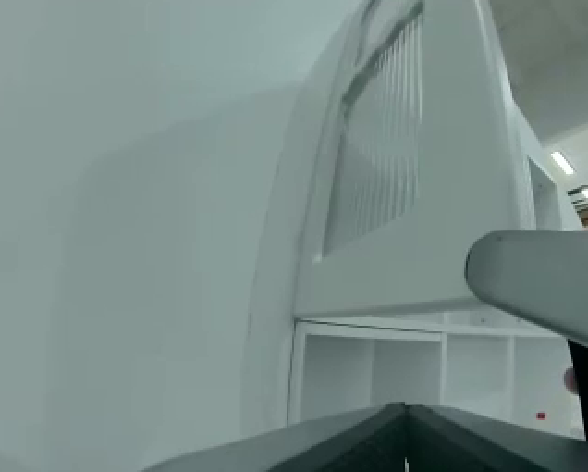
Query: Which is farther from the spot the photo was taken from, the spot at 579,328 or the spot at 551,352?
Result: Farther: the spot at 551,352
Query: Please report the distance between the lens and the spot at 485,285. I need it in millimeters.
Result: It's 74 mm away.
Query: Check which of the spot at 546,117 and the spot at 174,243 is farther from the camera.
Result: the spot at 546,117
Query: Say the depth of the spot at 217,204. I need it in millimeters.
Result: Maybe 604 mm.
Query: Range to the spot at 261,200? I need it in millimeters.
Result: Roughly 635 mm from the viewpoint.
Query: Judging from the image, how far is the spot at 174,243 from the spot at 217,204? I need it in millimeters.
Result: That's roughly 113 mm.
